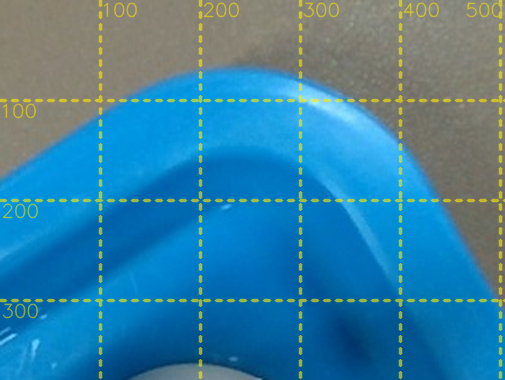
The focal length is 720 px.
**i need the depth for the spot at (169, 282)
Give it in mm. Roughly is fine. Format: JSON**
{"answer_mm": 148}

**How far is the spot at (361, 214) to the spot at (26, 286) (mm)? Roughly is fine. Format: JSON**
{"answer_mm": 63}

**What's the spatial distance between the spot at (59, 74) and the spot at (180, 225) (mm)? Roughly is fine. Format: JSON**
{"answer_mm": 41}

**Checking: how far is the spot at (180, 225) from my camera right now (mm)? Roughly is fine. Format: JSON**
{"answer_mm": 144}

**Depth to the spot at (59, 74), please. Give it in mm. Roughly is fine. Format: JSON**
{"answer_mm": 150}

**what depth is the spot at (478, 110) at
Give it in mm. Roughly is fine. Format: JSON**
{"answer_mm": 149}

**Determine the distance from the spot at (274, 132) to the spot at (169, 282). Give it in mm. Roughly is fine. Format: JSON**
{"answer_mm": 48}

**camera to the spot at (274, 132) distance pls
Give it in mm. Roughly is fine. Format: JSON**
{"answer_mm": 116}

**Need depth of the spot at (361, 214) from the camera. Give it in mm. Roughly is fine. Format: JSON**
{"answer_mm": 118}

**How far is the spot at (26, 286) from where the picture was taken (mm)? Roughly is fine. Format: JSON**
{"answer_mm": 132}

